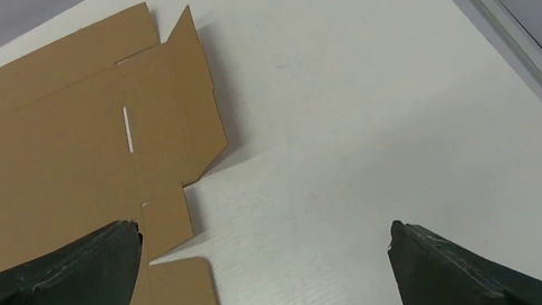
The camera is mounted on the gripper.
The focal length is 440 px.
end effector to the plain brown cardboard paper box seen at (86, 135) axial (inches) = 9.4
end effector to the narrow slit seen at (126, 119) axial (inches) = 9.8
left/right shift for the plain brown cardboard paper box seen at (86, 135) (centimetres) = left: 19.1
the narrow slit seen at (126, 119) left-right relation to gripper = left
